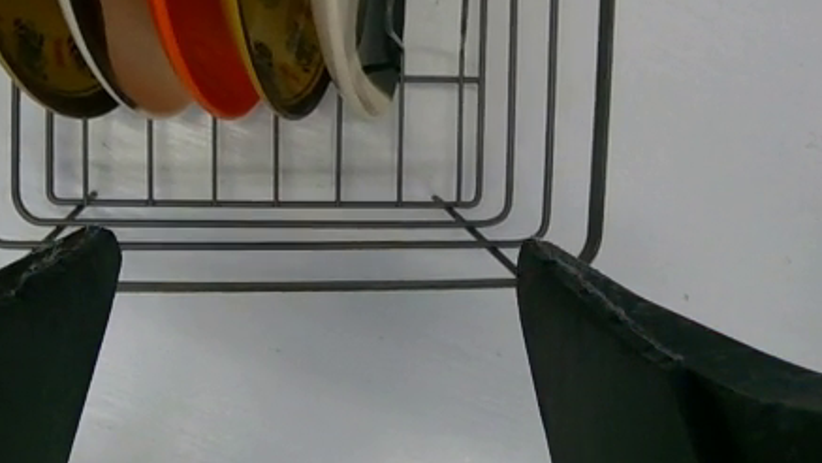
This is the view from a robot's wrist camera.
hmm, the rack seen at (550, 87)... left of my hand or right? Right.
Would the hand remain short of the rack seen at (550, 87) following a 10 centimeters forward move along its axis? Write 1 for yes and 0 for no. 1
